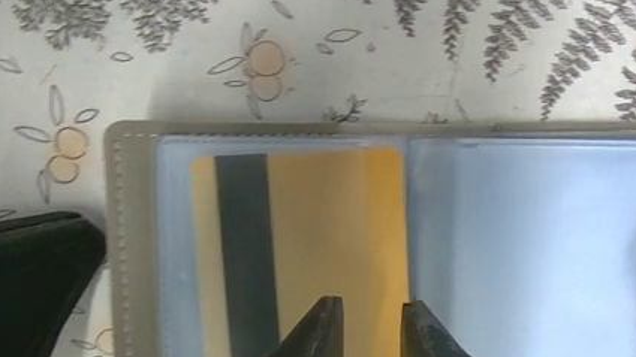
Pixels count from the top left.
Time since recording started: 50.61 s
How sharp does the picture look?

Somewhat soft and slightly blurry

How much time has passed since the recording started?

50.61 s

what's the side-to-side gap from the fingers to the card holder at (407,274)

1.0 cm right.

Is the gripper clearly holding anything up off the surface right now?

No, its dark tips are just over the card, and nothing is clearly being held up.

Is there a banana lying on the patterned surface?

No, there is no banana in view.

